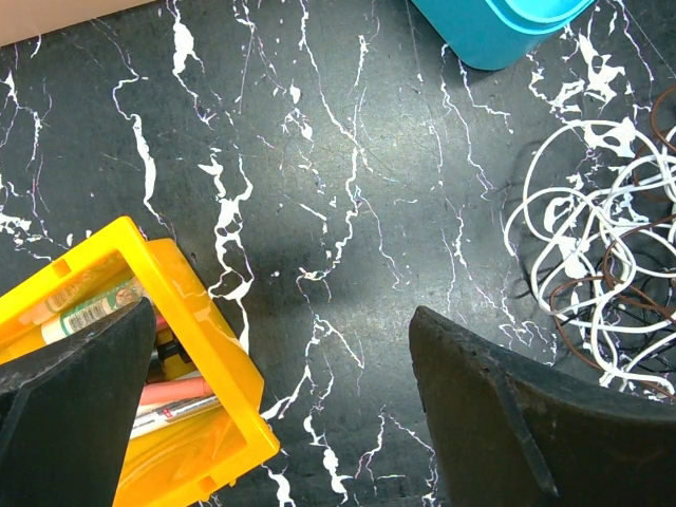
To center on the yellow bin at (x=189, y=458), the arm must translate left.
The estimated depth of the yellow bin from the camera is 21 cm.
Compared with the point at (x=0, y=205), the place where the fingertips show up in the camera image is lower.
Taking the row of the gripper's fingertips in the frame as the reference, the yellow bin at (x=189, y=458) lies below it.
